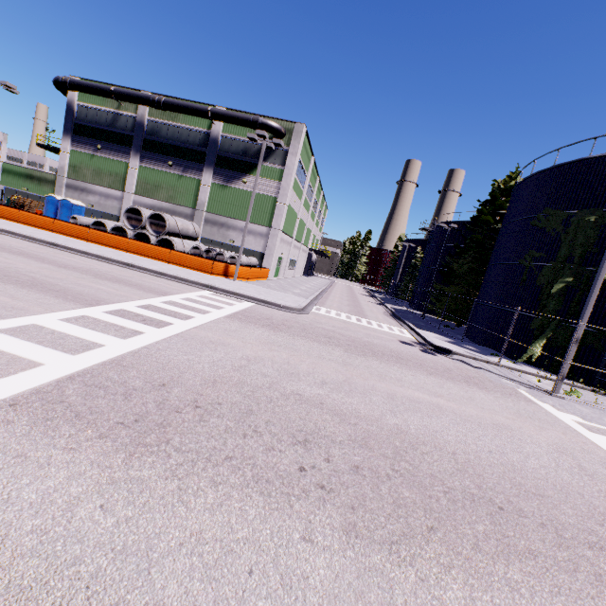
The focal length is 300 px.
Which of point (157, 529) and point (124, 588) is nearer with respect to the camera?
point (124, 588)

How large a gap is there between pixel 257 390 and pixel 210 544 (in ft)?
11.6

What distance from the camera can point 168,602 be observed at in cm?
244

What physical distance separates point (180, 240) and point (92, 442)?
24659mm

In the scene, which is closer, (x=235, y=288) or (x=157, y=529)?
(x=157, y=529)

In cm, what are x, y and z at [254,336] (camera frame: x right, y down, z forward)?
(-167, 115, 1035)

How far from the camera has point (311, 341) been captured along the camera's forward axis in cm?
1162

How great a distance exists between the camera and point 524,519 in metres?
4.53

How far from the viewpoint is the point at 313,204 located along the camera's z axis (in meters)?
48.4

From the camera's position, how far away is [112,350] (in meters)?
6.61

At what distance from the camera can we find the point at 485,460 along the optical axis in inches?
235

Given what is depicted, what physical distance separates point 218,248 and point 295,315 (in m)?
16.4

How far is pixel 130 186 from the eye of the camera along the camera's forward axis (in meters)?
31.3

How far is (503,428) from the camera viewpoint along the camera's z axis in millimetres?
7836

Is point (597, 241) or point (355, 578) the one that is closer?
point (355, 578)

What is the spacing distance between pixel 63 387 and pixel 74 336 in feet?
7.96

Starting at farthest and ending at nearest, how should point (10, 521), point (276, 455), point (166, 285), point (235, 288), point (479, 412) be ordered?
point (235, 288) → point (166, 285) → point (479, 412) → point (276, 455) → point (10, 521)

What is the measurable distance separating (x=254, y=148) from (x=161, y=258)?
49.7 ft

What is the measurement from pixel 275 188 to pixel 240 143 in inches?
223

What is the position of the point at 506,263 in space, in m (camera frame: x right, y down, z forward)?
(14.10, -2.73, 21.03)

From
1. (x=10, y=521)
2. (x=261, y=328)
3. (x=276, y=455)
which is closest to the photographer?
(x=10, y=521)

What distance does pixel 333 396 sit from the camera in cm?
717

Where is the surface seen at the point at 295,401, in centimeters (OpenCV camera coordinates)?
(-15, 209, 641)
